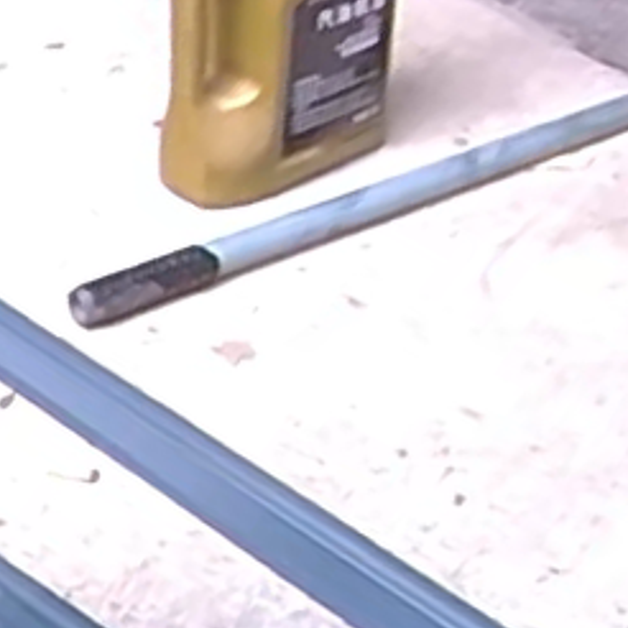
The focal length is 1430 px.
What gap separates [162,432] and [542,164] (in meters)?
0.438

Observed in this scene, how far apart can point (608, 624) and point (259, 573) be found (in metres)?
0.184

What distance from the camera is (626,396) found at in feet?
2.981

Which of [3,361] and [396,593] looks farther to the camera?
[3,361]

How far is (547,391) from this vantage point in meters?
0.908

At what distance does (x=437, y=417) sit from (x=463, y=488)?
6.4 cm

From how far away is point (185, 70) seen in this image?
1.024 meters

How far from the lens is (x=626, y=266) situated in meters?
1.027

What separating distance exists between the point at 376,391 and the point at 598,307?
181 millimetres

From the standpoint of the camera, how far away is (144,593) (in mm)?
752

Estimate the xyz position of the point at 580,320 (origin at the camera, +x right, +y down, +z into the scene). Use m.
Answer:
(0.179, 0.004, 0.975)

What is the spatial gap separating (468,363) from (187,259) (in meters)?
0.200

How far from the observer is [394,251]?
1.028 m

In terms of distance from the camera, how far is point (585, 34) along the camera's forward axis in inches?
56.21

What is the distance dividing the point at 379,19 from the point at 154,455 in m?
0.409

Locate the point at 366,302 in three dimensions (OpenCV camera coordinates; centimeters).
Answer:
(3.5, -0.8, 98.0)

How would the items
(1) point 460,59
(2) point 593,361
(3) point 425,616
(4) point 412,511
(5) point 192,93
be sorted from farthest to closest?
(1) point 460,59 > (5) point 192,93 > (2) point 593,361 > (4) point 412,511 > (3) point 425,616

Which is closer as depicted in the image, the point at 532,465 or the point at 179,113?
the point at 532,465

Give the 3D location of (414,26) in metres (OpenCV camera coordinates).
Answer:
(0.092, -0.264, 1.318)

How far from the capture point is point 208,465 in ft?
2.694

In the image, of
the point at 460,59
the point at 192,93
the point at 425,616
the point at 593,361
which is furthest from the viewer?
the point at 460,59

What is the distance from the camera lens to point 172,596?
75.3 centimetres

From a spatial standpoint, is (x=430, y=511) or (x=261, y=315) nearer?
(x=430, y=511)
